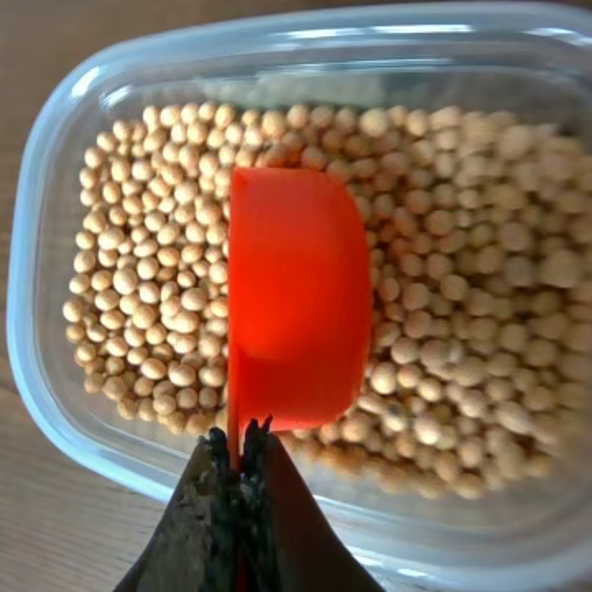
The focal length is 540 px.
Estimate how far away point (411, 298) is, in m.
0.130
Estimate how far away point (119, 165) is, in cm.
15.8
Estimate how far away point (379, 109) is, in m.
0.132
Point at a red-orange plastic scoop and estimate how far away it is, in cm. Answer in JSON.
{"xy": [301, 293], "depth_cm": 10.7}
